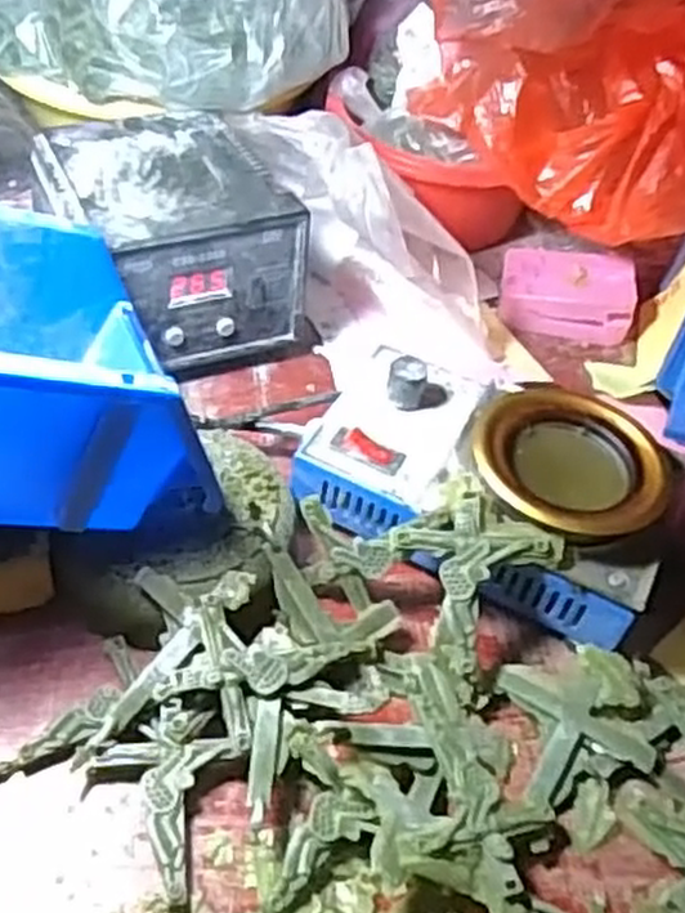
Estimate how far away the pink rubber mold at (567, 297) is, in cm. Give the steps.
Endpoints: (499, 297), (637, 297)
Real size ≈ 8.0 cm
Size in the image = 637 - 499 = 138 px
Focal length ≈ 940 px
Distance from the camera = focal length · real size / size in the image = 940 · 8.0 / 138 = 54.5 cm
